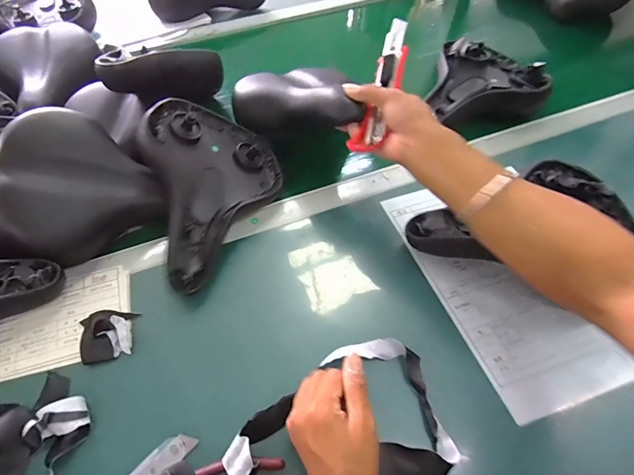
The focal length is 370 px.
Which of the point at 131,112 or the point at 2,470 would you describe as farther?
the point at 131,112

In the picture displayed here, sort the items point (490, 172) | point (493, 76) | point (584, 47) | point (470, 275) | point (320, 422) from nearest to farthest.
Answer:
point (320, 422) → point (490, 172) → point (470, 275) → point (493, 76) → point (584, 47)

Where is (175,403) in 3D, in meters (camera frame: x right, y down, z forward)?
(-0.146, 0.172, 0.370)

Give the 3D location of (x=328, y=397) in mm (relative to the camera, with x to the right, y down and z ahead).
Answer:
(8, 132, 306)

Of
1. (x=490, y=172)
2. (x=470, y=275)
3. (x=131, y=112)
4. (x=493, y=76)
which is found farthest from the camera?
(x=493, y=76)

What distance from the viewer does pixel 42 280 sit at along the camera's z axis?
0.389m

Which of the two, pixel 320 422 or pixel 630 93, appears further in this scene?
pixel 630 93

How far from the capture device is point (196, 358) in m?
0.401

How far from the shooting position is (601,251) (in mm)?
310

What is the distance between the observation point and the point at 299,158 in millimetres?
542

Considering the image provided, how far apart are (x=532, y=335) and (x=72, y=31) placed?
0.895 m

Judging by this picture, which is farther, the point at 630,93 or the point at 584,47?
the point at 584,47

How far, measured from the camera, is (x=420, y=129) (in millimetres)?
384

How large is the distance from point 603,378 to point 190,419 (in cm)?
41.2

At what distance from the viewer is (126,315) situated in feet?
1.318

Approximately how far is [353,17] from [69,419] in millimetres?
1107

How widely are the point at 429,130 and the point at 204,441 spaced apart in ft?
1.247

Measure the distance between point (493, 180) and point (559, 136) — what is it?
1.295 ft

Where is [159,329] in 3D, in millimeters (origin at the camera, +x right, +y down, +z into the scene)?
(-177, 103, 402)

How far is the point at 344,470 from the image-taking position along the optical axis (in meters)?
0.279

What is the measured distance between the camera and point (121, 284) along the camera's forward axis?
0.430 meters

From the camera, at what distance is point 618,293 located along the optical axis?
303 mm

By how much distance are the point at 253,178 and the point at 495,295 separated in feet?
1.080
